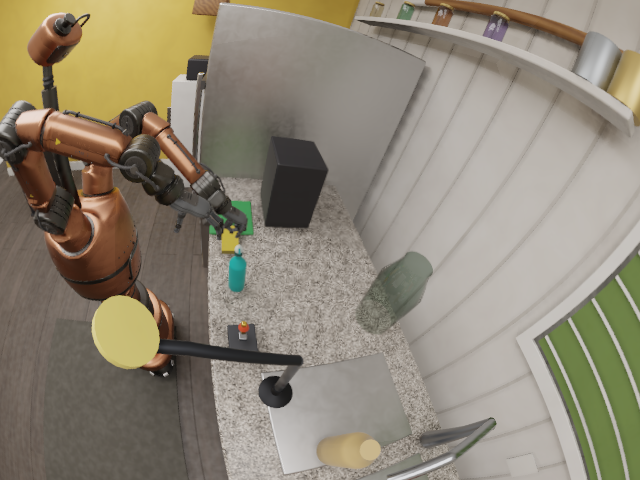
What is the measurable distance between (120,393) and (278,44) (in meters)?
2.268

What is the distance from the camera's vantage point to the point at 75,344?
1.200 m

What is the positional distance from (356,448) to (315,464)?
0.274 metres

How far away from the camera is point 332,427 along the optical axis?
73.1 cm

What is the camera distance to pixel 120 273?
766 mm

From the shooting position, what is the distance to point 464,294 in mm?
1144

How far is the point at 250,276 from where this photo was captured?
42.88 inches

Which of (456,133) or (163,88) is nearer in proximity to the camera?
(456,133)

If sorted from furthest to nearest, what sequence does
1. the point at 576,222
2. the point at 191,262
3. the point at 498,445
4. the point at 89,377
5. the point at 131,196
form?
the point at 131,196 > the point at 191,262 > the point at 89,377 > the point at 498,445 > the point at 576,222

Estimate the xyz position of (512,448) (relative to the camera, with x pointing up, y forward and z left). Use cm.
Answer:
(-96.4, 69.0, -89.0)

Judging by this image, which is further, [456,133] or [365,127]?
[365,127]

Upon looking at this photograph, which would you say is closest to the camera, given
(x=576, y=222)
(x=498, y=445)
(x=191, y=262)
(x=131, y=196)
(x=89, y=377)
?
(x=576, y=222)

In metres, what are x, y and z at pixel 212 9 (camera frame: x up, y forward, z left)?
(1.905, 1.429, 0.889)

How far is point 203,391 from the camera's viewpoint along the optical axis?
1.410 metres

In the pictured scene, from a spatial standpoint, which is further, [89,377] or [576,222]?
[89,377]

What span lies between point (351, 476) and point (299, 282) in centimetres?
82.4

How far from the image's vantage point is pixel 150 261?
6.391ft

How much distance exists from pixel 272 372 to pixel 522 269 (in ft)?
3.485

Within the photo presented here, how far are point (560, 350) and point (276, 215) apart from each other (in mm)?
1399

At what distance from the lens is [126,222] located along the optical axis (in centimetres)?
76.3

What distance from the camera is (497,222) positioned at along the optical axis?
97.7 centimetres

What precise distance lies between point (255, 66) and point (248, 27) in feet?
0.707

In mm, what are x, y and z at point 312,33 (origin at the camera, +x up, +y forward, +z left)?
(1029, 1018, 37)
